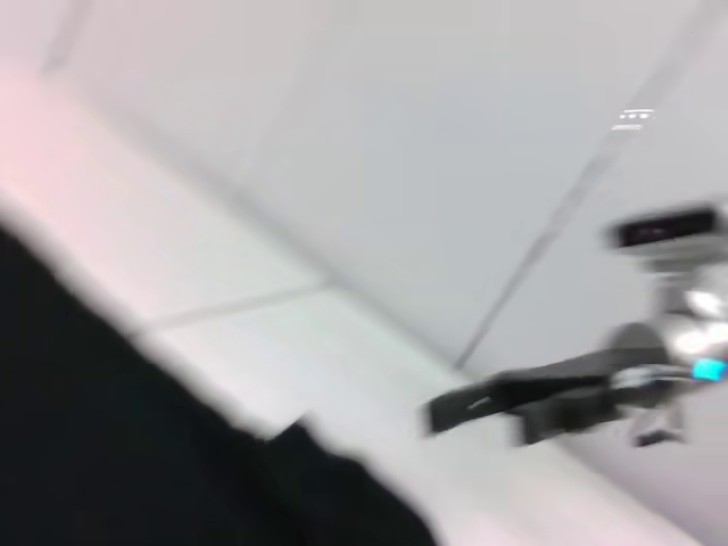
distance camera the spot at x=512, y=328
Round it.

The camera is 84 centimetres from the spot at x=512, y=328.

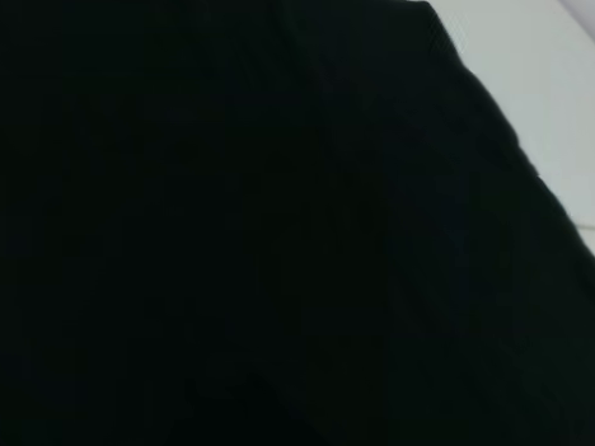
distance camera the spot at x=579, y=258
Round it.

The camera is 56 centimetres from the spot at x=579, y=258.

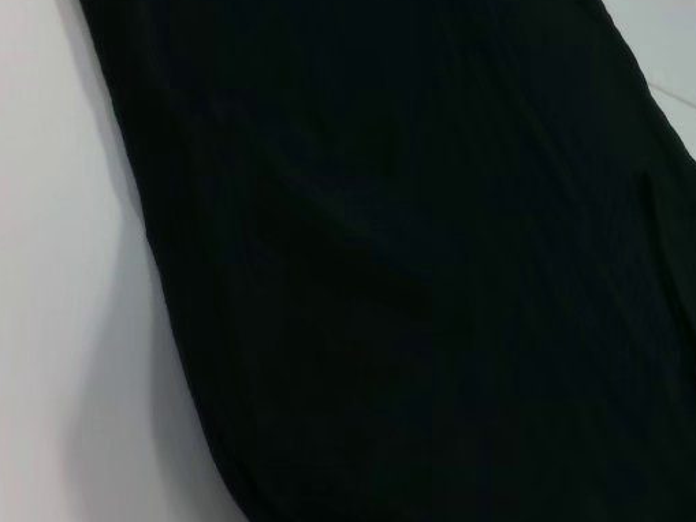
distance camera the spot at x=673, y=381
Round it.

The camera is 42 centimetres from the spot at x=673, y=381.

